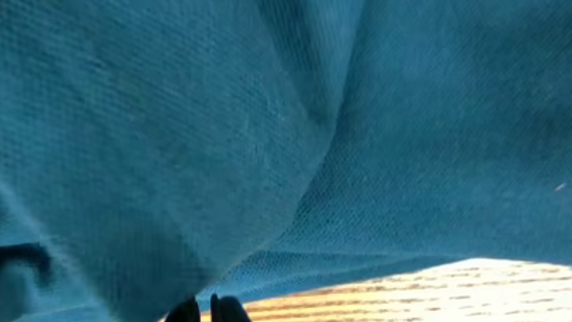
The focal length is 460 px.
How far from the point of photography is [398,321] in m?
0.178

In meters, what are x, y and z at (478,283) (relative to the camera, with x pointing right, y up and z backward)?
(0.068, -0.044, -0.179)

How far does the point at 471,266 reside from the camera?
17.6cm

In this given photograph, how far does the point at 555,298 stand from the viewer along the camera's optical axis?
7.36 inches

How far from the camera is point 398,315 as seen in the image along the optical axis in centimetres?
17.7

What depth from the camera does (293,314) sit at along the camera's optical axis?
0.553ft

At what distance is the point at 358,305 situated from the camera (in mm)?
172

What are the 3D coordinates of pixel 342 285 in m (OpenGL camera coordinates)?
(0.019, -0.044, -0.168)

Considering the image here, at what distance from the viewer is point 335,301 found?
0.557 feet

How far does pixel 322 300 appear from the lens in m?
0.169

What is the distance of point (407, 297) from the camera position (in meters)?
0.175
